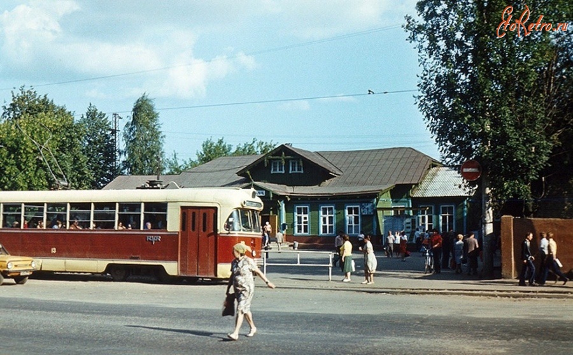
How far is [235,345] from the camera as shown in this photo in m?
11.3

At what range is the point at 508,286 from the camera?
71.5ft

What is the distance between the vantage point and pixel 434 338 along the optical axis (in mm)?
11875

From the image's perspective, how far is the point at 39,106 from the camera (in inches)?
2970

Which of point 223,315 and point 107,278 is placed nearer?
point 223,315

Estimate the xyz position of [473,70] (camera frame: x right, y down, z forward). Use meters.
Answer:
(6.35, -3.63, 23.92)

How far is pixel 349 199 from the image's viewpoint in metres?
47.9

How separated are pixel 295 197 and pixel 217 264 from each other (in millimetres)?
27088

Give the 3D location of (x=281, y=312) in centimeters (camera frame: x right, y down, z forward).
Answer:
(-11, 303, 1584)

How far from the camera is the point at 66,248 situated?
24.7 metres

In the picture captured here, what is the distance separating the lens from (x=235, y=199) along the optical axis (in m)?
23.1

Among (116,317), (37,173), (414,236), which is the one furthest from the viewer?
(37,173)

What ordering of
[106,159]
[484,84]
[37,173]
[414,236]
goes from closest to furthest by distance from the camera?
[484,84] < [414,236] < [37,173] < [106,159]

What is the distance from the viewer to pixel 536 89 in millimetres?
24125

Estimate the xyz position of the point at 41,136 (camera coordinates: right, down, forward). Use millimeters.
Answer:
(-21667, -3653, 62188)

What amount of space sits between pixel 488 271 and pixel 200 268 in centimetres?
996

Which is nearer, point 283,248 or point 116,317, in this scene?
point 116,317

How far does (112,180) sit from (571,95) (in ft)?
189

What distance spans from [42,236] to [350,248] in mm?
10949

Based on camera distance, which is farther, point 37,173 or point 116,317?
point 37,173

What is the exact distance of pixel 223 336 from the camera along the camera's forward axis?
12.3 metres

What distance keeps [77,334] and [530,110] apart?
666 inches

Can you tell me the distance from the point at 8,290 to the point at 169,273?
4.94m
